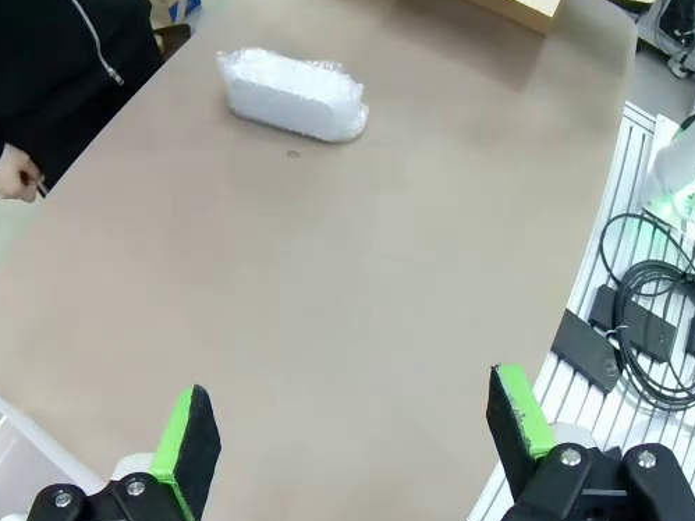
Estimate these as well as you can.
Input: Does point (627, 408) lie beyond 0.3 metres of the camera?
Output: yes
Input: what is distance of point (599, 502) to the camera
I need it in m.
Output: Roughly 0.095 metres.
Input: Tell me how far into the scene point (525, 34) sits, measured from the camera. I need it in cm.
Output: Point (525, 34) sits about 68.3 centimetres away.
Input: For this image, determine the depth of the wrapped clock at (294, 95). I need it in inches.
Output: 20.5 inches.
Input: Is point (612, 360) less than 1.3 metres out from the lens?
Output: yes
